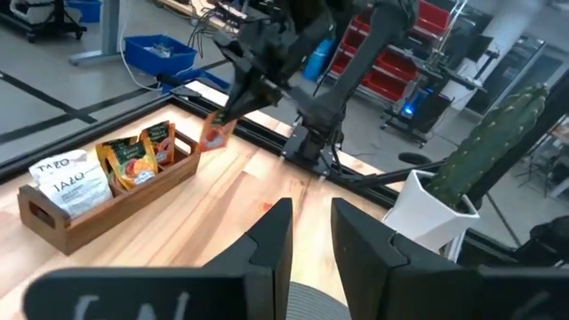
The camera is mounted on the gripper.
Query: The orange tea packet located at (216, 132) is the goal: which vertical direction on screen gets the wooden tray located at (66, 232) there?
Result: Up
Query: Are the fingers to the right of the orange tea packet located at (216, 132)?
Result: Yes
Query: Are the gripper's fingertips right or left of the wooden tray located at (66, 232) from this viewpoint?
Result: Right
